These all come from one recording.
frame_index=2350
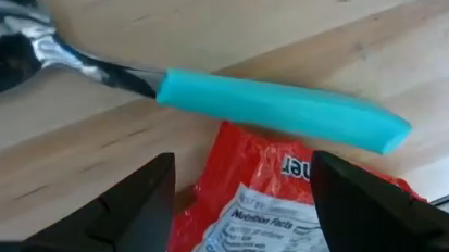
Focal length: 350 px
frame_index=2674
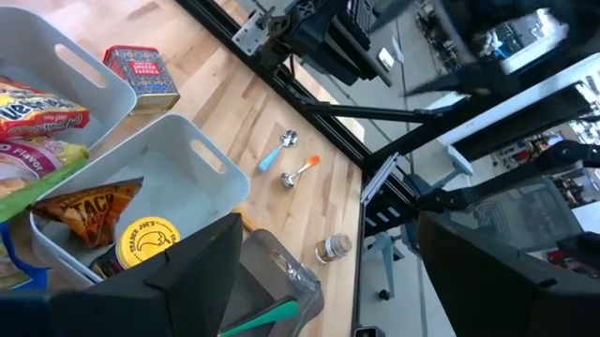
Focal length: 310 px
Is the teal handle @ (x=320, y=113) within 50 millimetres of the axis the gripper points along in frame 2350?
Yes.

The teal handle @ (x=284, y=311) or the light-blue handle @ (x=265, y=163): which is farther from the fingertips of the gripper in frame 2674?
light-blue handle

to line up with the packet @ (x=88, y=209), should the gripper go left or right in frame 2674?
left

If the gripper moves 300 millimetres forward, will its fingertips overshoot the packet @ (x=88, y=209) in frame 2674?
Yes.

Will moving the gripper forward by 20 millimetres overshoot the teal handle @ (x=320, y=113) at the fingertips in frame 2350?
Yes.

